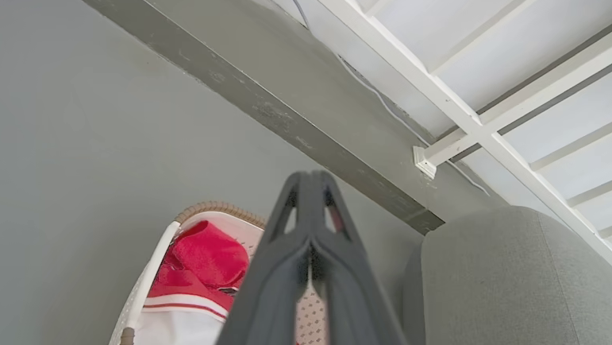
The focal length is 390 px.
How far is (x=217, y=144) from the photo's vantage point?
0.683 metres

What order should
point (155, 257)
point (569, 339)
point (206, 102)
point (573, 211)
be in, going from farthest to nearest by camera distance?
point (573, 211), point (206, 102), point (569, 339), point (155, 257)

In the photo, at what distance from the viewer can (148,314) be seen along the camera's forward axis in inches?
15.79

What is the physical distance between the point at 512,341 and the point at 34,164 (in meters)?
0.660

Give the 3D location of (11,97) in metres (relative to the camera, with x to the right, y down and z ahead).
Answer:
(-0.387, -0.098, 0.485)

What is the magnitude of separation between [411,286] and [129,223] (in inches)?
19.91

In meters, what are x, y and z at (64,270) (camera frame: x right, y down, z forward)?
(-0.281, 0.114, 0.440)

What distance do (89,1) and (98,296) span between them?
491mm

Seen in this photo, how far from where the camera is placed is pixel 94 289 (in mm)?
452

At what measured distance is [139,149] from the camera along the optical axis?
22.74 inches

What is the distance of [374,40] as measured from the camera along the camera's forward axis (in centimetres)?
76.9

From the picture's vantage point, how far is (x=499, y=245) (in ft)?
2.061

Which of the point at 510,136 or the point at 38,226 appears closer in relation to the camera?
the point at 38,226

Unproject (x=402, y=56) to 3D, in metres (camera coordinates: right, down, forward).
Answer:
(0.193, -0.236, 0.784)

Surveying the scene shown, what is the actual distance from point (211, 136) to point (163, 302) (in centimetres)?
34.3

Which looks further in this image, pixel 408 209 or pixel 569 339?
pixel 408 209

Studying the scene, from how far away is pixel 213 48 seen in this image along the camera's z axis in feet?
2.246

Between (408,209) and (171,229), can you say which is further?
(408,209)

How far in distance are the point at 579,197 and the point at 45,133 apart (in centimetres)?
122.7

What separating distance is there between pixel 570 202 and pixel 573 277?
616mm

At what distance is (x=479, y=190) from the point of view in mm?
1189

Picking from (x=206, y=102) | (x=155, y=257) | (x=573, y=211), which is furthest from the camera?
(x=573, y=211)

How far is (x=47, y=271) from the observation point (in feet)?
1.402
